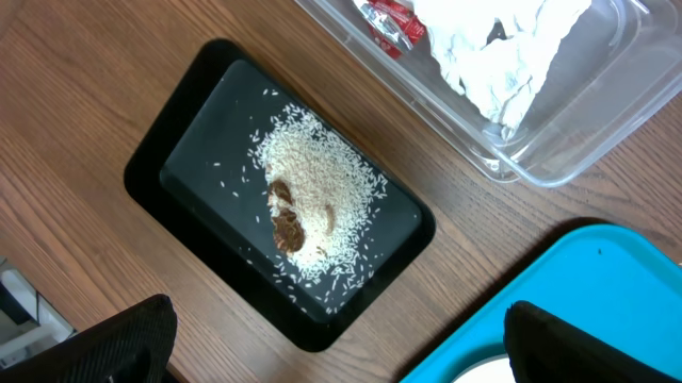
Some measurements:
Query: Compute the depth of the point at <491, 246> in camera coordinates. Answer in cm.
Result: Its depth is about 32.8 cm.
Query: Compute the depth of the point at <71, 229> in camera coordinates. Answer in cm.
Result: Its depth is about 41.1 cm.
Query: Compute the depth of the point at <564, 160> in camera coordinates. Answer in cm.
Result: Its depth is about 24.1 cm.
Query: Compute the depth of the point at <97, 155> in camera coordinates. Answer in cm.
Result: Its depth is about 39.1 cm.
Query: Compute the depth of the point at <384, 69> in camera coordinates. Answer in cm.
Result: Its depth is about 32.1 cm.
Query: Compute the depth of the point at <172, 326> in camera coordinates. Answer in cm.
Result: Its depth is about 9.5 cm.
